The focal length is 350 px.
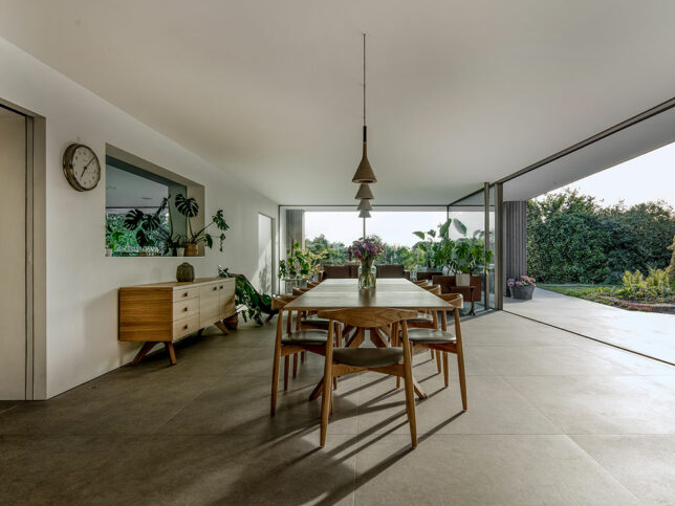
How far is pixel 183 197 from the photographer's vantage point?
16.4 feet

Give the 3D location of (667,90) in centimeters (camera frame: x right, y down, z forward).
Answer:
(292, -144, 283)

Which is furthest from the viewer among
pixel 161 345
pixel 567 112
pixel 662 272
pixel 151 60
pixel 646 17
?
pixel 662 272

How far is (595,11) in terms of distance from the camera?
192 cm

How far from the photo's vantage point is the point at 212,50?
2525mm

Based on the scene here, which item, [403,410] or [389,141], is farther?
[389,141]

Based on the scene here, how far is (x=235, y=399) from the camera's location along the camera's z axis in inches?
107

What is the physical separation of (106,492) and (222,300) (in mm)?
3227

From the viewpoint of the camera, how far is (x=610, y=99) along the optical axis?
304 cm

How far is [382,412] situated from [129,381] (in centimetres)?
224

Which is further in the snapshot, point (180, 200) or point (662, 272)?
point (662, 272)

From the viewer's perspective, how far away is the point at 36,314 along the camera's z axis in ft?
9.28

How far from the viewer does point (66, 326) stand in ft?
9.87

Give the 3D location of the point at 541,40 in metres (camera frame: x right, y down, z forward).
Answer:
(1.38, -1.44, 2.23)

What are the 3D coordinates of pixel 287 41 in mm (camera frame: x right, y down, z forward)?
(-326, -1436, 2381)

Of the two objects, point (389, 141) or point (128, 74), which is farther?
point (389, 141)

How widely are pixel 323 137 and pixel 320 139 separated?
0.10 metres

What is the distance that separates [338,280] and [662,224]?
10.0 meters

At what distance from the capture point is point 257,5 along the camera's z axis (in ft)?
6.68

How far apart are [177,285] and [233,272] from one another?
9.17 ft

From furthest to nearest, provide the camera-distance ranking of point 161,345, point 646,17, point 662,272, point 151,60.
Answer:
point 662,272, point 161,345, point 151,60, point 646,17

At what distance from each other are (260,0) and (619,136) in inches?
174

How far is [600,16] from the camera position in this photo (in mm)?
1964
